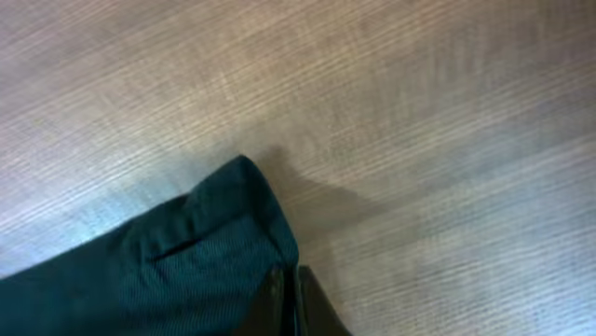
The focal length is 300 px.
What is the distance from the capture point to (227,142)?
13.4 cm

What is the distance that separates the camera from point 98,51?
148 millimetres

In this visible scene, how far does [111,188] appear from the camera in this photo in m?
0.143

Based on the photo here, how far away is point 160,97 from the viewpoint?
0.141 meters

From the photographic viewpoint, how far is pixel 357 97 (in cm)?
12.6

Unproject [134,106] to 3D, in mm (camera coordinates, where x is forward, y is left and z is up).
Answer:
(143, 76, 29)

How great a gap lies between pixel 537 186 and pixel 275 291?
10.7cm

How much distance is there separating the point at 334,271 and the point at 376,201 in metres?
0.033

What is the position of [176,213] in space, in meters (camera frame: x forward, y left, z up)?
(0.128, 0.050, -0.020)

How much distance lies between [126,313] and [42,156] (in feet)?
0.292

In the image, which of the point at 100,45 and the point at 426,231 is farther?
the point at 100,45

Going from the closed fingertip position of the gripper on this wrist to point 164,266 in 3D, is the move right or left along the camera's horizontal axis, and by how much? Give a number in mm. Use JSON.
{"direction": "left", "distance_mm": 55}

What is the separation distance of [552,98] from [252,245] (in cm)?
12.9

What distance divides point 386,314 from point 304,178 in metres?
0.063

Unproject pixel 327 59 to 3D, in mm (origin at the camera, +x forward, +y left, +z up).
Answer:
(129, -14, 46)

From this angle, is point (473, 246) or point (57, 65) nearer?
point (473, 246)

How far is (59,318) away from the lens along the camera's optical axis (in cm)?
13.9

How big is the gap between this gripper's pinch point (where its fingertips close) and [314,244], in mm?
32

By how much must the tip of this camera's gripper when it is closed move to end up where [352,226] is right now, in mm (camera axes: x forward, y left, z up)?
(29, -24, 11)

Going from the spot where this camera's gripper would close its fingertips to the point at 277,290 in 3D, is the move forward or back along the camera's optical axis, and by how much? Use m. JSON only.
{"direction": "back", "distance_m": 0.022}

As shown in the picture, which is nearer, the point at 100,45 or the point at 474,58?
the point at 474,58

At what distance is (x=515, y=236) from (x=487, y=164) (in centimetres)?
2.9

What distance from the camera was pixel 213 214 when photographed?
124 mm

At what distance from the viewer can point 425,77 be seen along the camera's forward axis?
0.400ft

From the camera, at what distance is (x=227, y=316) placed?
0.123m
